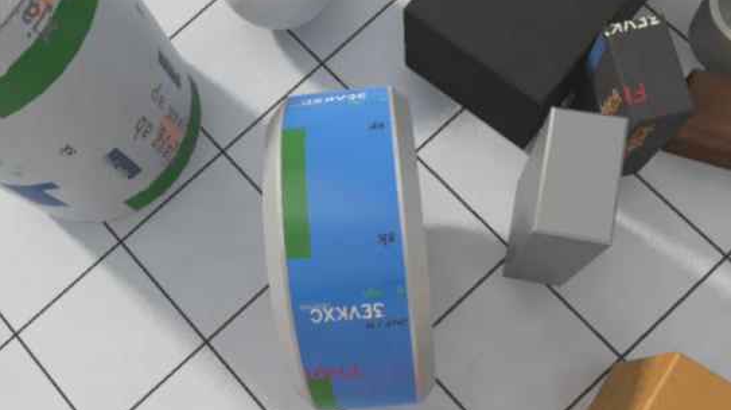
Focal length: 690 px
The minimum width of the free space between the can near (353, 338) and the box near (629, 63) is 5.6cm.
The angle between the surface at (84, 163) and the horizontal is 90 degrees.
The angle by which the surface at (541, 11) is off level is 0 degrees.
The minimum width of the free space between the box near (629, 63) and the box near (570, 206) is 0.5cm.
